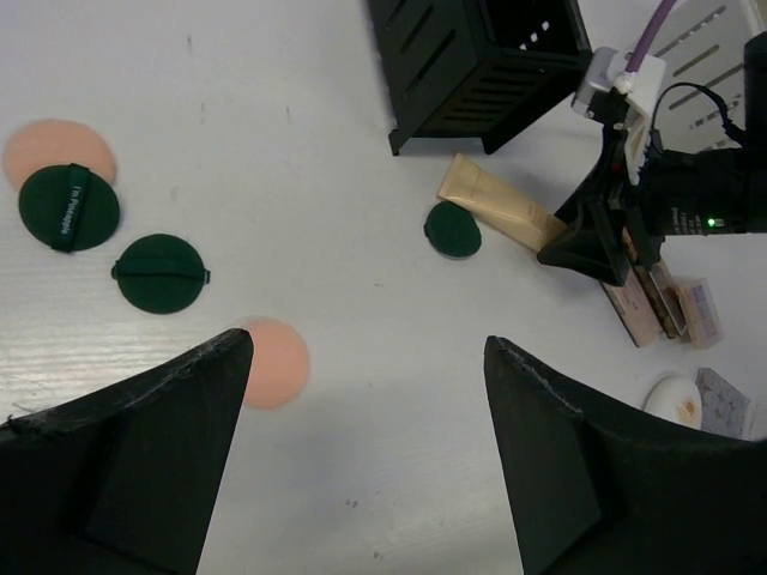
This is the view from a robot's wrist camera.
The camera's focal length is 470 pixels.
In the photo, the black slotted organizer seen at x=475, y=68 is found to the right of the gripper.
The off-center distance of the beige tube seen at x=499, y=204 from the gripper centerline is eleven centimetres right.
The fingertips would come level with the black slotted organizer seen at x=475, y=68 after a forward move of twenty-two centimetres.
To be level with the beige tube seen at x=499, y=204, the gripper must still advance twenty-four centimetres.
